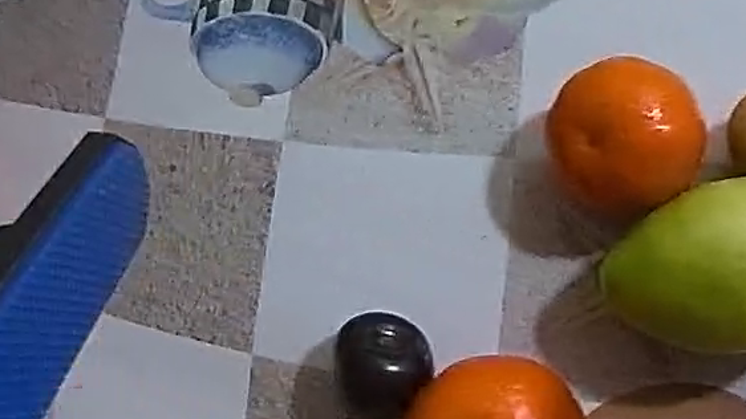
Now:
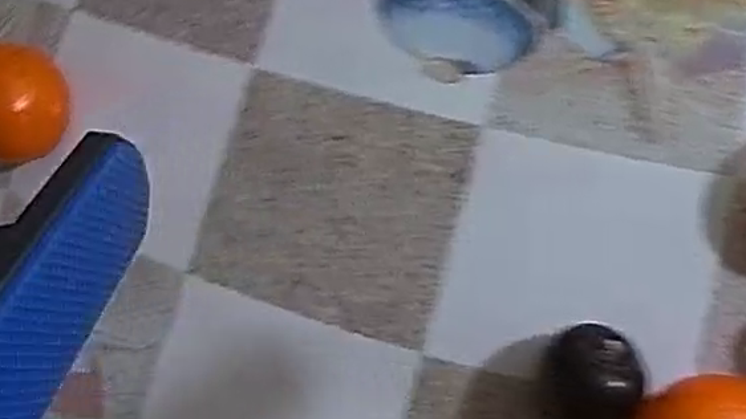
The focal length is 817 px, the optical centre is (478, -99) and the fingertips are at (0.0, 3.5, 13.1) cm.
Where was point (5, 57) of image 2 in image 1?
out of view
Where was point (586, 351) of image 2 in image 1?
[364, 338]
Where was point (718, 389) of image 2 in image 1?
[484, 368]
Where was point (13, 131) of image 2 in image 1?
out of view
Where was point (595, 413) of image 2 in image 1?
[378, 398]
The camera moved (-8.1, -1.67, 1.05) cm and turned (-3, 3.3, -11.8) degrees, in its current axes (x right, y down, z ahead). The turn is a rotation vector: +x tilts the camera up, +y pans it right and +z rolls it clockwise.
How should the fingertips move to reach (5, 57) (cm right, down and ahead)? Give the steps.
Match in image 1: out of view, so can't triangulate
Estimated depth ≈ 19.8 cm
Right of the camera ≈ -13.2 cm
Down from the camera ≈ 4.4 cm
From the fingertips = (right, down, depth) - fingertips = (-13.2, 4.4, 19.8) - (0.0, 3.5, 13.1) = (-13.2, 0.9, 6.7) cm
Between the fingers? no
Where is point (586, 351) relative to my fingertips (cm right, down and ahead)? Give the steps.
Match in image 1: (364, 338)
Lens distortion: too large to triangulate
Estimated depth ≈ 16.2 cm
Right of the camera ≈ 2.4 cm
Down from the camera ≈ 10.1 cm
From the fingertips = (right, down, depth) - fingertips = (2.4, 10.1, 16.2) - (0.0, 3.5, 13.1) = (2.4, 6.6, 3.1) cm
Between the fingers? no
